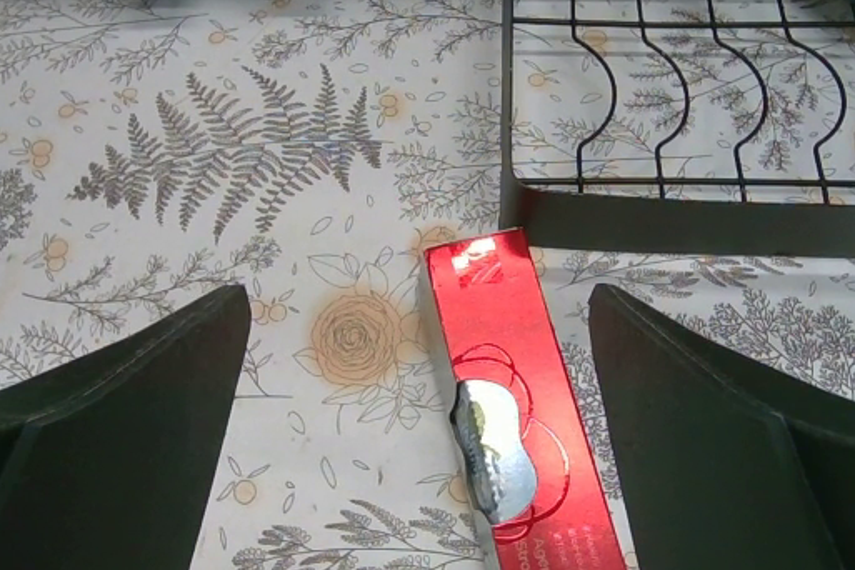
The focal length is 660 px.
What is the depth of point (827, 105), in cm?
33.0
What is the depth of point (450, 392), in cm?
25.2
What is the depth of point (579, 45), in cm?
35.0
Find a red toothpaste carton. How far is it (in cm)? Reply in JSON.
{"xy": [552, 555], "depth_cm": 21.1}
